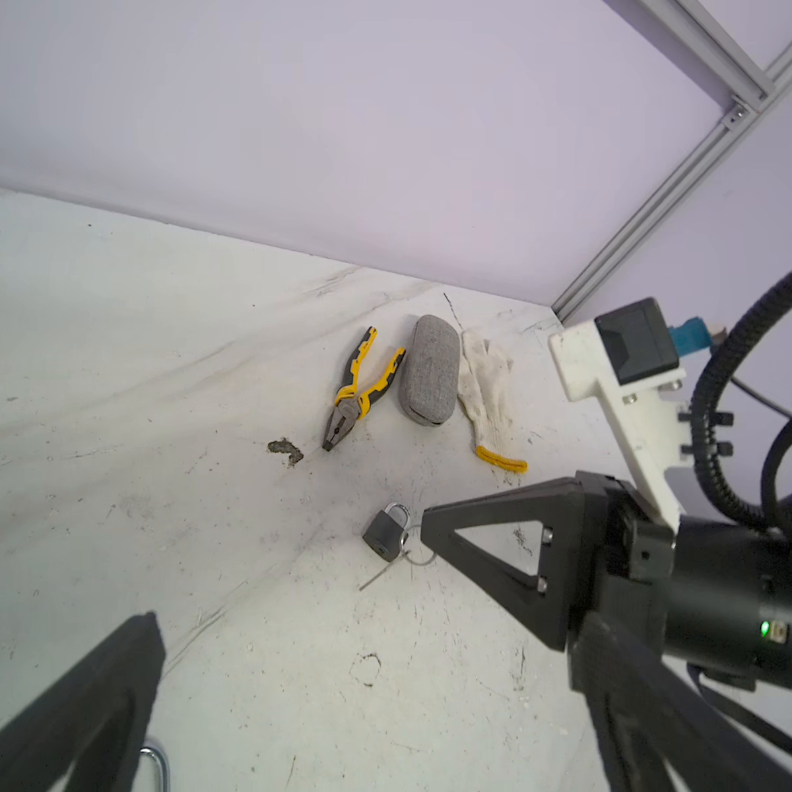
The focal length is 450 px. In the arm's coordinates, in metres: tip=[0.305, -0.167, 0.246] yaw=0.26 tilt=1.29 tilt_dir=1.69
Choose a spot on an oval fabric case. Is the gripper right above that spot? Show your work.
Oval fabric case: pixel (429, 370)
Spot straight below the gripper: (186, 787)
Offset right in the picture ≈ 0.154 m
Offset up in the picture ≈ 0.331 m
Picture right, in the arm's axes = (cos(yaw), sin(yaw)) = (cos(0.26), sin(0.26)) = (0.966, 0.257)
Picture up, in the arm's axes = (-sin(yaw), cos(yaw)) = (-0.257, 0.966)
Move = offset right × picture right + offset up × picture up = 0.154 × (0.966, 0.257) + 0.331 × (-0.257, 0.966) = (0.064, 0.359) m
New position = tip + move = (0.305, -0.167) + (0.064, 0.359) = (0.369, 0.192) m
Distance to move = √(0.064² + 0.359²) = 0.365 m
Lined up (within 0.02 m)? 0.365 ≥ 0.02, so no
